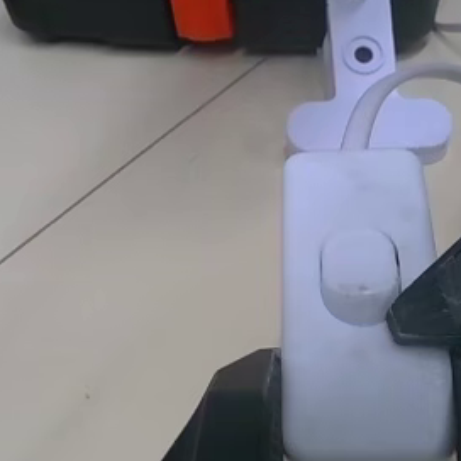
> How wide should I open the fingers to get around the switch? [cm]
Looks like 1.1 centimeters.
